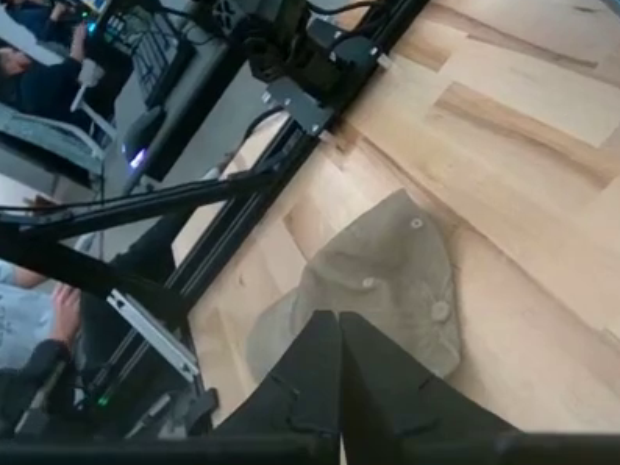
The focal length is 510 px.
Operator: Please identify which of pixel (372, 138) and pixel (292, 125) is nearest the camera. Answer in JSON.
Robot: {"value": "pixel (372, 138)"}
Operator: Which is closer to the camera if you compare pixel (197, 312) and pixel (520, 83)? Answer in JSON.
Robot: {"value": "pixel (520, 83)"}
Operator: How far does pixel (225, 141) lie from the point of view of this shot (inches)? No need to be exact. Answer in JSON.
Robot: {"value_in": 36}
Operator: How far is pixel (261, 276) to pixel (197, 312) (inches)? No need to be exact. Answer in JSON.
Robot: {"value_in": 5}
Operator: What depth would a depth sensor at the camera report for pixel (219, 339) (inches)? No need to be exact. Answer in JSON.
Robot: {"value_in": 24}
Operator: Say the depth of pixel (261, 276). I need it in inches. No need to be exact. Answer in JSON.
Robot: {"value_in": 24}
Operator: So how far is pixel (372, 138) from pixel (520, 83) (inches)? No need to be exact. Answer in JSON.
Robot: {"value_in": 7}
